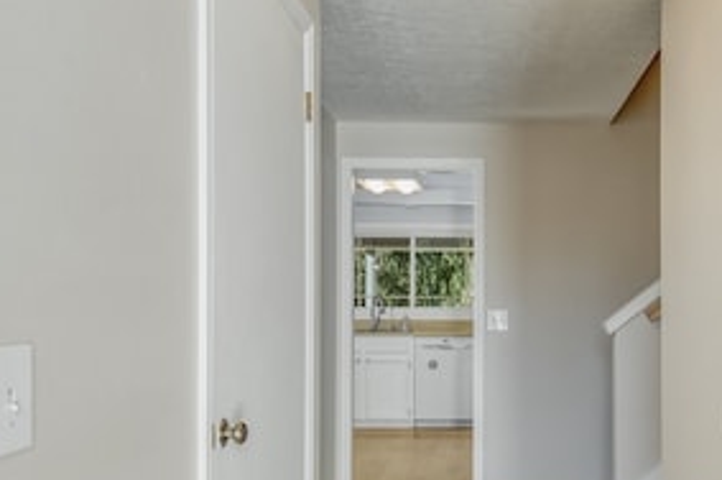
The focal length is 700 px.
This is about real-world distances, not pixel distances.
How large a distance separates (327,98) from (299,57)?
1739 millimetres

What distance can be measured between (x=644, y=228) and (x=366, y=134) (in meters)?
1.81

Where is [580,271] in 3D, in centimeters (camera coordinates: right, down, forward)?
(137, 20, 413)

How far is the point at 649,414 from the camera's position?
316 cm

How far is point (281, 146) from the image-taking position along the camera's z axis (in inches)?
78.4

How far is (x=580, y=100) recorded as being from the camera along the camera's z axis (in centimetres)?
373

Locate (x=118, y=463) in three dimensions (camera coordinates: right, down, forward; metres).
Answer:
(-0.36, 0.35, 1.13)

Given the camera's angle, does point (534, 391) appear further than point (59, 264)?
Yes

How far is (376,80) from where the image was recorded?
3546mm

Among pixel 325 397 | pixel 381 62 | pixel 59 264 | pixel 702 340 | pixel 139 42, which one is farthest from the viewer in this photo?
pixel 325 397

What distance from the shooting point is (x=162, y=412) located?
128cm

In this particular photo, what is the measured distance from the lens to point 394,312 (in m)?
7.48

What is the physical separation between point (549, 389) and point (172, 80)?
333cm

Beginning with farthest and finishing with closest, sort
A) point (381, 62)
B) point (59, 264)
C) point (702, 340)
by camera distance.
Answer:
point (381, 62) → point (702, 340) → point (59, 264)

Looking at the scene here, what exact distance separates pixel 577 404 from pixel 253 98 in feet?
10.1

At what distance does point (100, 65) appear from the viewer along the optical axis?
3.74 ft

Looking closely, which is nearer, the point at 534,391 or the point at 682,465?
the point at 682,465

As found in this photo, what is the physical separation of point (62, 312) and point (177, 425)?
0.42m

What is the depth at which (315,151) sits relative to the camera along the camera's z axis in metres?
2.31

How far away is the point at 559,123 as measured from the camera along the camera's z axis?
4212 millimetres

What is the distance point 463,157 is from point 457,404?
3039 millimetres

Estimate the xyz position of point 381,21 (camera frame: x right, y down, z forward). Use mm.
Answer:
(109, -828, 2814)
